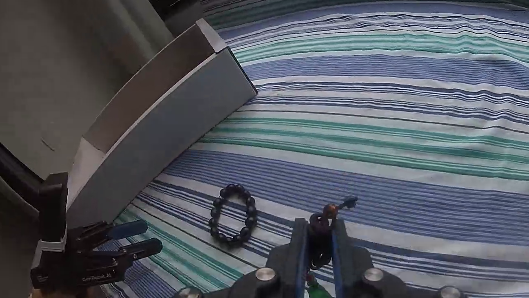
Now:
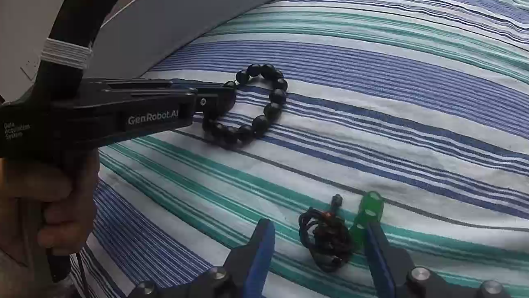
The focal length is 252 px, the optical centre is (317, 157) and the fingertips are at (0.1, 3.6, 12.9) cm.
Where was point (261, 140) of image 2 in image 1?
[245, 248]
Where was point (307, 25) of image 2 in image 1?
[274, 137]
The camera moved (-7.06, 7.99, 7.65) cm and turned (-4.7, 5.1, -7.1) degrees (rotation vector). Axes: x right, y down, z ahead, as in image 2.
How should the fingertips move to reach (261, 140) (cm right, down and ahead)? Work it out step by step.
Same point in image 1: (245, 248)
Lens distortion: too large to triangulate
Depth by eye ≈ 17.5 cm
Right of the camera ≈ -4.0 cm
Down from the camera ≈ -1.3 cm
From the fingertips = (right, down, depth) − fingertips = (-4.0, -1.3, 17.5) − (0.1, 3.6, 12.9) = (-4.1, -4.9, 4.6) cm
Between the fingers? no
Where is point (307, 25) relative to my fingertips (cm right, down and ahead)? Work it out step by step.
Same point in image 1: (274, 137)
Lens distortion: too large to triangulate
Depth by eye ≈ 24.4 cm
Right of the camera ≈ -1.1 cm
Down from the camera ≈ -14.3 cm
From the fingertips = (right, down, depth) − fingertips = (-1.1, -14.3, 24.4) − (0.1, 3.6, 12.9) = (-1.2, -17.9, 11.5) cm
Between the fingers? no
